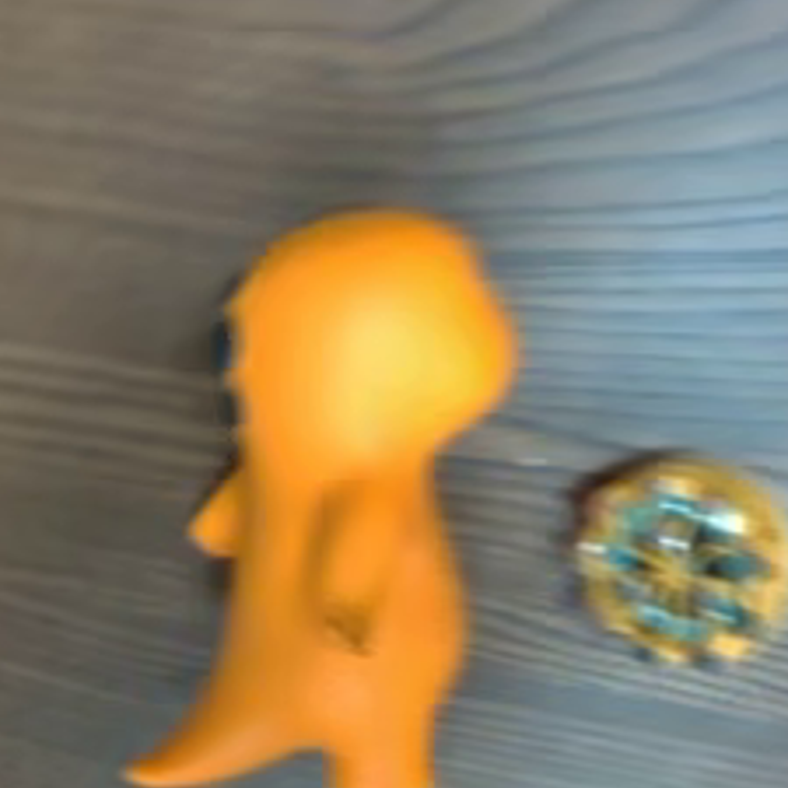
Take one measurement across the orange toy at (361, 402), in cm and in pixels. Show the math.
True size ≈ 12.9 cm
Edges: (287, 755), (402, 210)
Size in pixels = √((402 − 287)² + (755 − 210)²) = 557 px
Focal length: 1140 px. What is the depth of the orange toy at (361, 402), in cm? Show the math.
Depth = focal length × true size / size in pixels = 1140 × 12.9 / 557 = 26.4 cm
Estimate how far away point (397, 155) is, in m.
0.306
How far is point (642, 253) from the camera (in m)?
0.301
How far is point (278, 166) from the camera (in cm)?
31.1
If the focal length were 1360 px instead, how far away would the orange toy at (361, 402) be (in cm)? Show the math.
Depth = focal length × true size / size in pixels = 1360 × 12.9 / 557 = 31.5 cm
